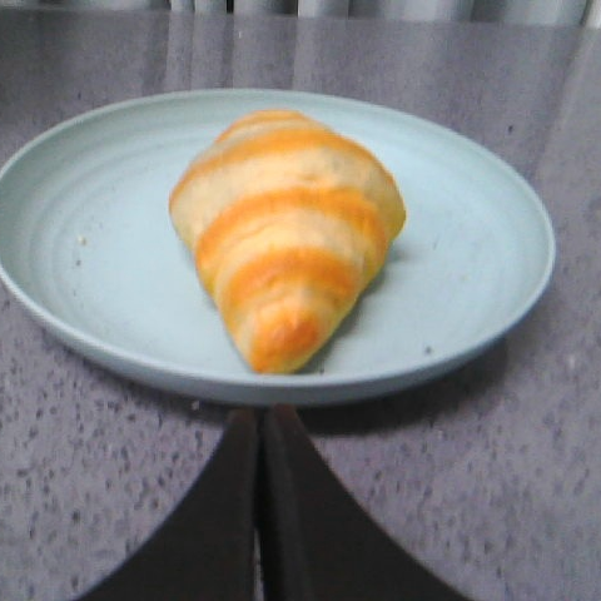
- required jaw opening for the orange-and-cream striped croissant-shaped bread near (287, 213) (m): 0.07
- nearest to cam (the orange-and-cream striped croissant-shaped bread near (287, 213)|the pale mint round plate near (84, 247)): orange-and-cream striped croissant-shaped bread
